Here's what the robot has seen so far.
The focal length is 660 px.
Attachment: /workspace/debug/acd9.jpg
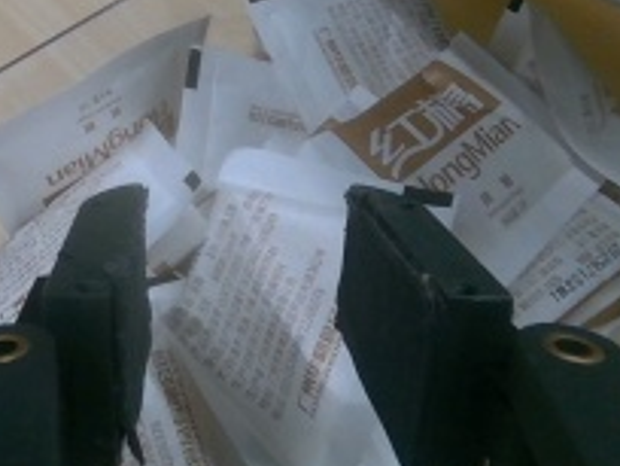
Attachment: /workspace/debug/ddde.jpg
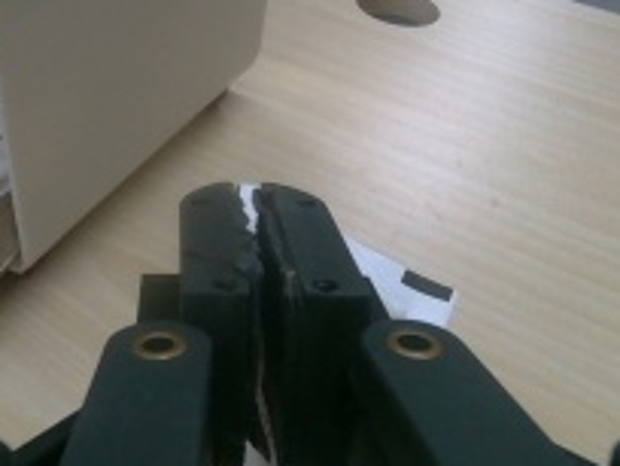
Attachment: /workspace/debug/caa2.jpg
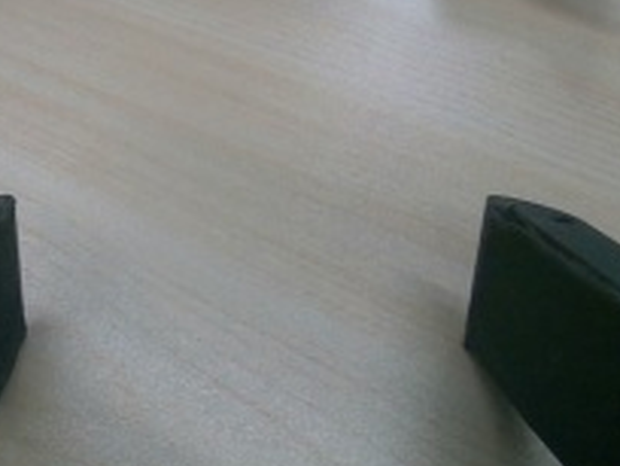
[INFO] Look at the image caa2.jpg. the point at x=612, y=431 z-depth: 7 cm
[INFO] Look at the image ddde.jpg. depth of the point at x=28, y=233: 18 cm
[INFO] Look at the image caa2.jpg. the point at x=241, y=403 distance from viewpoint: 10 cm
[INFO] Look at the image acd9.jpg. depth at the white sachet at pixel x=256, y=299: 13 cm
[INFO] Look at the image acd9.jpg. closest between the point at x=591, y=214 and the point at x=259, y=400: The point at x=259, y=400
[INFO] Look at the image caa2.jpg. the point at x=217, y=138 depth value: 13 cm
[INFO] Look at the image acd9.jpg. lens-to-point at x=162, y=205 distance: 13 cm
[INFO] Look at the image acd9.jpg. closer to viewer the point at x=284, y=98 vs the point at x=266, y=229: The point at x=266, y=229
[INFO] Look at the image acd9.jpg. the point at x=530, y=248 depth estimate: 15 cm
